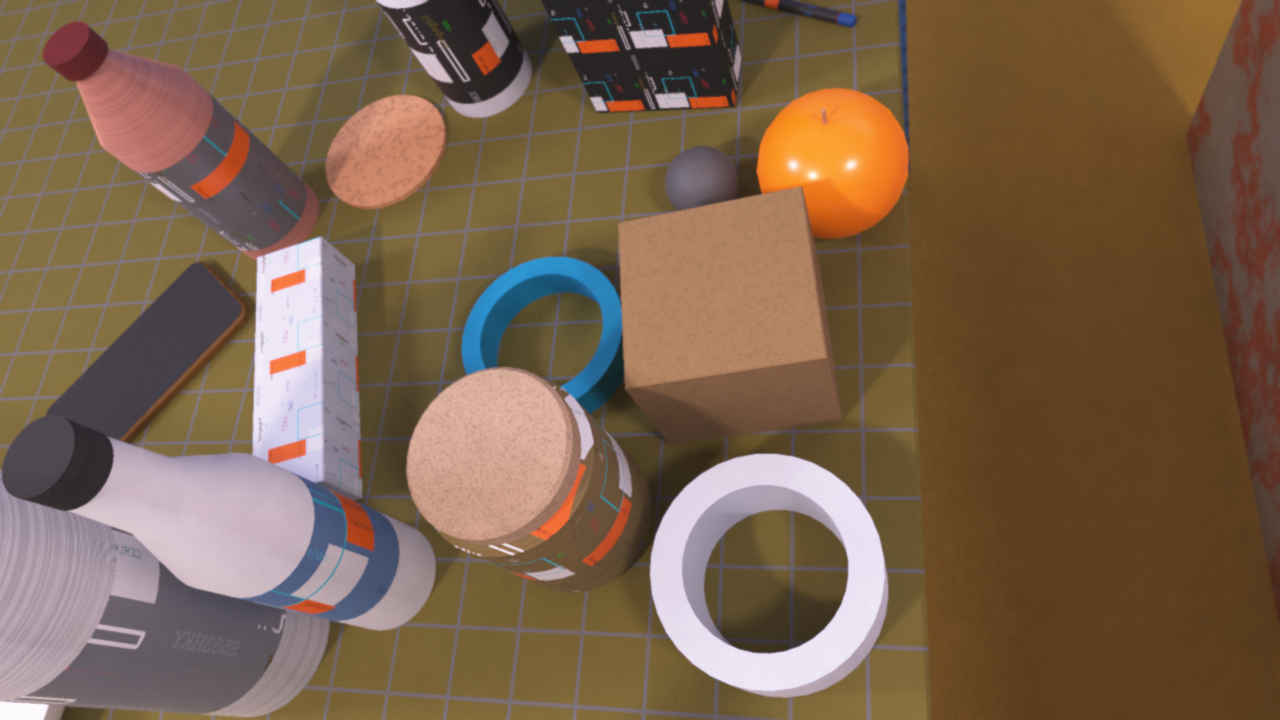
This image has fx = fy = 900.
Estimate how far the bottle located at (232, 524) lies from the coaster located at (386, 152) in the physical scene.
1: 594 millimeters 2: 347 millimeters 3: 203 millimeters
2
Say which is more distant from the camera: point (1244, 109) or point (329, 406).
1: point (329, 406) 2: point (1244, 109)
2
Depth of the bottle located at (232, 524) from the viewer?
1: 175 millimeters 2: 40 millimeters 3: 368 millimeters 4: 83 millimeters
3
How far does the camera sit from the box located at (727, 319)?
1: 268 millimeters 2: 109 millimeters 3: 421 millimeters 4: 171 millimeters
3
